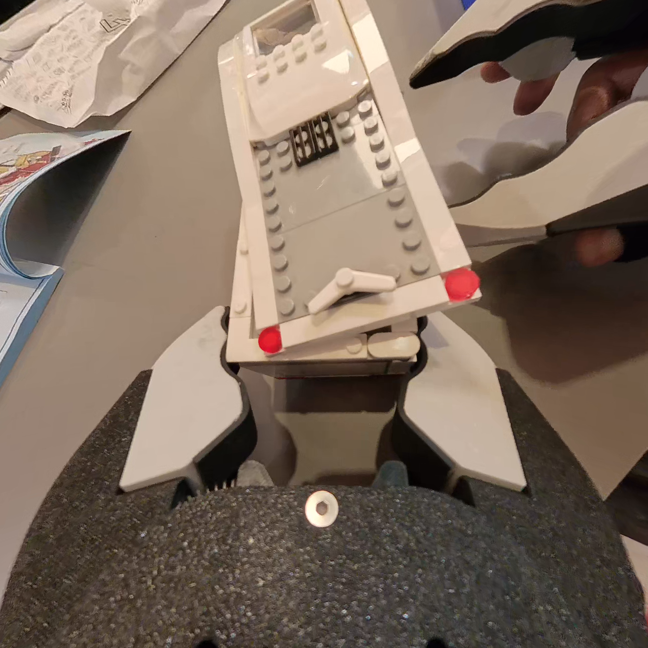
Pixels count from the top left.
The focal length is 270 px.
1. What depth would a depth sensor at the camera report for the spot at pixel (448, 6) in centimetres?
Approximately 22.5 centimetres
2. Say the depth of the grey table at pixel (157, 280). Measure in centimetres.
Approximately 19.2 centimetres
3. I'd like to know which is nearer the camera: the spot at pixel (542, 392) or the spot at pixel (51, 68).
The spot at pixel (542, 392)
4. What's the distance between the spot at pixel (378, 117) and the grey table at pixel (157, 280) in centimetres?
Approximately 17.4 centimetres
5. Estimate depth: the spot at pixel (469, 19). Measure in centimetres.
Approximately 11.3 centimetres
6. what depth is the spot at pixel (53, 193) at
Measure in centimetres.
Approximately 23.8 centimetres
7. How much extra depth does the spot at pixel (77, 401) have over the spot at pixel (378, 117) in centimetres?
Approximately 8.3 centimetres
